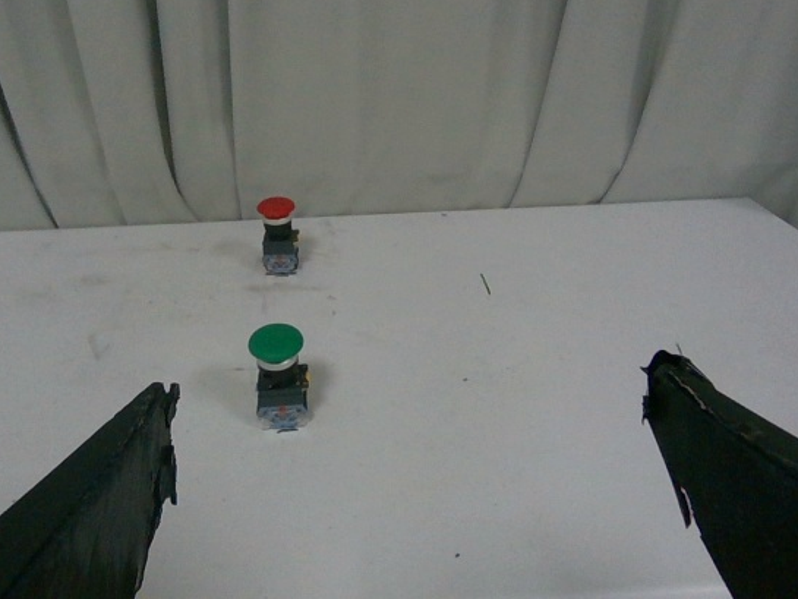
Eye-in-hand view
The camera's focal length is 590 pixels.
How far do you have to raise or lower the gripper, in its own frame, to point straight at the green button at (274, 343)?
Down 0.191 m
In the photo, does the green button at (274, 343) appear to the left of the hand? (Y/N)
Y
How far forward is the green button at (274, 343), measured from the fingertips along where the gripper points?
About 0.250 m
